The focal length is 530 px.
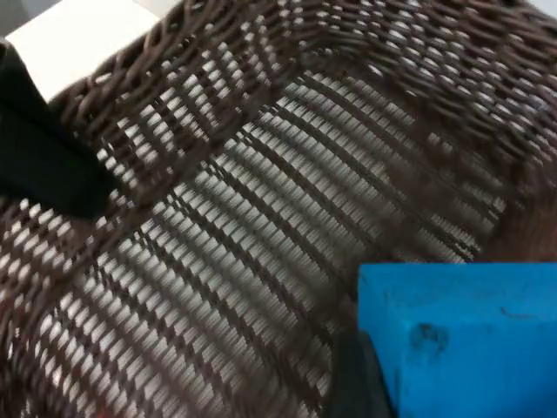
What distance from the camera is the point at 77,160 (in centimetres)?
20.4

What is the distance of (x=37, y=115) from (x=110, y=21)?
0.587 meters

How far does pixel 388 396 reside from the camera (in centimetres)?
9.3

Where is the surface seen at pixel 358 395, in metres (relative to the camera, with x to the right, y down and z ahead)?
(0.013, 0.028, 0.086)

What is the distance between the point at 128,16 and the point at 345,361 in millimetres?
728

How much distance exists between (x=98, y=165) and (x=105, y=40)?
21.75 inches

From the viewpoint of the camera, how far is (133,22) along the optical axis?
717 millimetres

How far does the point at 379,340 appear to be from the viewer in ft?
0.330

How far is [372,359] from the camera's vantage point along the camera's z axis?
0.100 metres

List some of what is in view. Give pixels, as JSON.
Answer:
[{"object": "rigid big blue block", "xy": [462, 340]}]

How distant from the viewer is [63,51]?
2.256 feet

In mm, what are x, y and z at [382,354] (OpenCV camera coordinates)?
(19, 24, 99)

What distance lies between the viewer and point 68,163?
0.202 metres

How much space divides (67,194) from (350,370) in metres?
0.152

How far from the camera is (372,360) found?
99 millimetres
